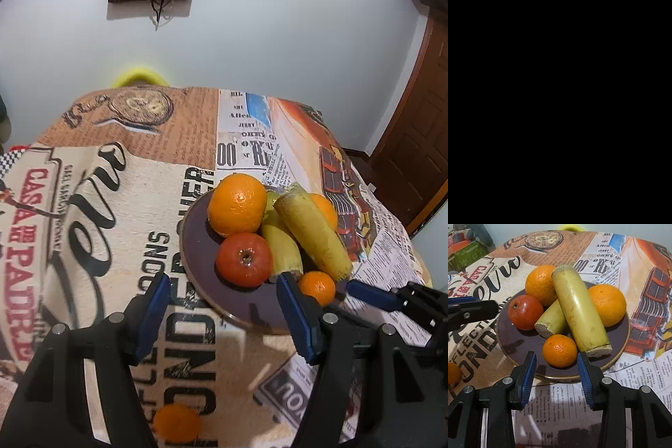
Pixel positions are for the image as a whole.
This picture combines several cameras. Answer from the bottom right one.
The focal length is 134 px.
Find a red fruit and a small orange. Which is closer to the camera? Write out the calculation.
Red fruit: at (525, 315), depth ≈ 16.1 cm
Small orange: at (560, 351), depth ≈ 13.1 cm
Depths: 13.1 < 16.1
Answer: small orange
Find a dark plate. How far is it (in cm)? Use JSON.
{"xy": [521, 349], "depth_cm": 16.6}
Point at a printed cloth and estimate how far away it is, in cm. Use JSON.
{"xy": [668, 353], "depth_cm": 13.2}
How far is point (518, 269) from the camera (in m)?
0.318
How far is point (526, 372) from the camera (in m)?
0.087
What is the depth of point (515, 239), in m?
0.410
